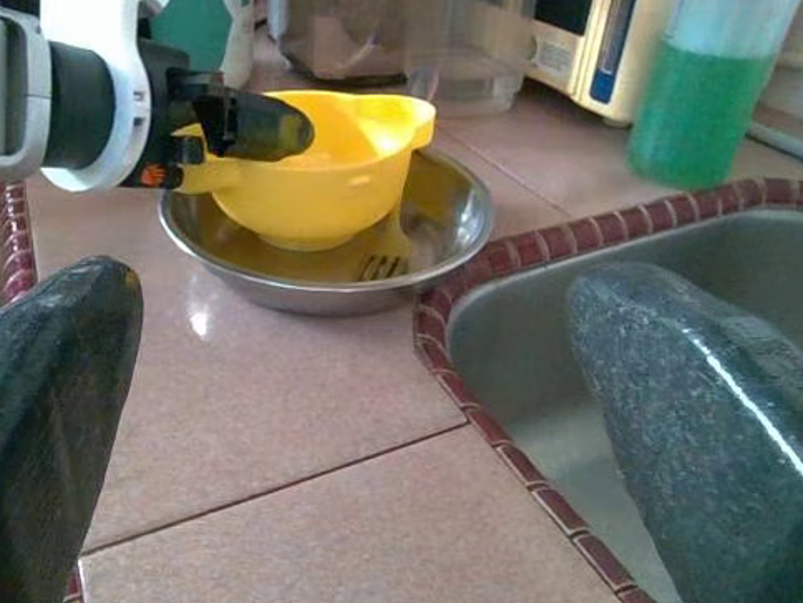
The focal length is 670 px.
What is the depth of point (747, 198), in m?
0.405
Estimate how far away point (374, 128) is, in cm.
36.7
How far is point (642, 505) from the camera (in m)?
0.080
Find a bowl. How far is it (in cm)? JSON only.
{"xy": [306, 203], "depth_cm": 30.3}
